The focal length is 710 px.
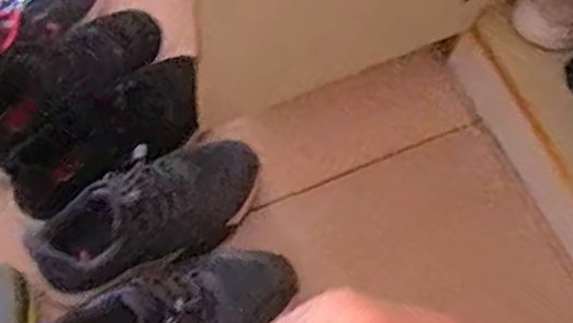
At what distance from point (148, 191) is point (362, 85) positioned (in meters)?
0.34

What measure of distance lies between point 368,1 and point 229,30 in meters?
0.16

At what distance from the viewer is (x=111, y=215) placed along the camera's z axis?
764mm

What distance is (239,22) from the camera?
0.72 metres

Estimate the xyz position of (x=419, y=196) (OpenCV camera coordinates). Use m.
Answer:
(0.169, 0.047, 0.947)

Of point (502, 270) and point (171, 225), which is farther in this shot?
point (502, 270)

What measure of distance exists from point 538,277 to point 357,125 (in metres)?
0.29

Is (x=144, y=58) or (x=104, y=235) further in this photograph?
(x=144, y=58)

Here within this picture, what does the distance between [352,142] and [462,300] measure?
0.24 m

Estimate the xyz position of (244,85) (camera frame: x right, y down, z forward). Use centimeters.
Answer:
(-5.0, -8.6, 82.1)

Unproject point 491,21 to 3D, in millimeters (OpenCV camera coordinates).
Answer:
(247, -169, 935)

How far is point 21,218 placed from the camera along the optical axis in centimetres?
88.6

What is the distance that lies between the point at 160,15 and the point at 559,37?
0.54 m

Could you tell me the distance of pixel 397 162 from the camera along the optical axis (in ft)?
3.14

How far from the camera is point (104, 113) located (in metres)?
0.90

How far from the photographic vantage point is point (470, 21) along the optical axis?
3.029 ft

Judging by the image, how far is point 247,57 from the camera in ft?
2.56

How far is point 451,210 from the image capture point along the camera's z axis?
94.2cm

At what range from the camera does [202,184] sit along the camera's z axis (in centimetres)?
81.8

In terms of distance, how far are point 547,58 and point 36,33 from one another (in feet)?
2.05
